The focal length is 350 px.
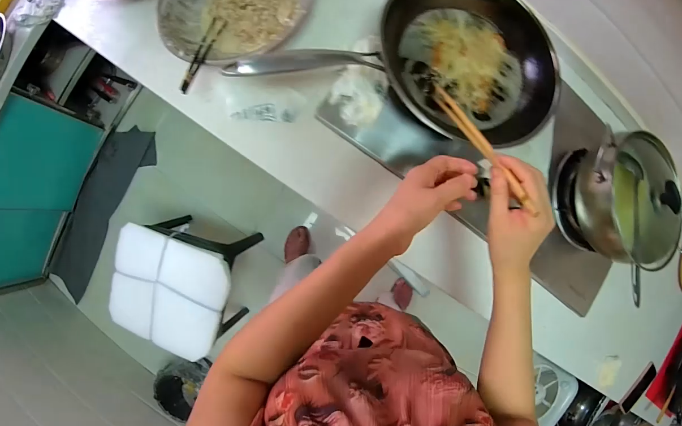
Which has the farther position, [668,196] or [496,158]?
[668,196]

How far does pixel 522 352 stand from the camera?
340 millimetres

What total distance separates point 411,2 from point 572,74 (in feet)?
1.412

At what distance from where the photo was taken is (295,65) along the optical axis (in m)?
0.447

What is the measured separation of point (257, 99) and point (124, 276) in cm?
61.8

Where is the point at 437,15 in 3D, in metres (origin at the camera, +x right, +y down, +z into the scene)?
(0.165, -0.346, 0.518)

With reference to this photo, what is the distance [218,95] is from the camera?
56.3 centimetres

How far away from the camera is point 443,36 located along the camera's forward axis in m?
0.516

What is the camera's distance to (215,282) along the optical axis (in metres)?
0.824

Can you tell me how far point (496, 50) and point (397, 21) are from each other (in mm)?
191

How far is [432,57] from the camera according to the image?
0.517 m

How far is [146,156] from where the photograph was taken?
4.179 feet

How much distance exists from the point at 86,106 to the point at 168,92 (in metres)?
0.951

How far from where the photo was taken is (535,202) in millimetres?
300

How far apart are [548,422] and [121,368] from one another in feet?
6.347

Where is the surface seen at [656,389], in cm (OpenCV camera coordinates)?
(104.6, 60.1, 67.7)

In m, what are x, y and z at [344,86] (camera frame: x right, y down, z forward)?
(0.005, -0.211, 0.556)

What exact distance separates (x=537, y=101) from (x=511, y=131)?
7.5cm

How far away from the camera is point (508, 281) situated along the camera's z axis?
34.0 cm
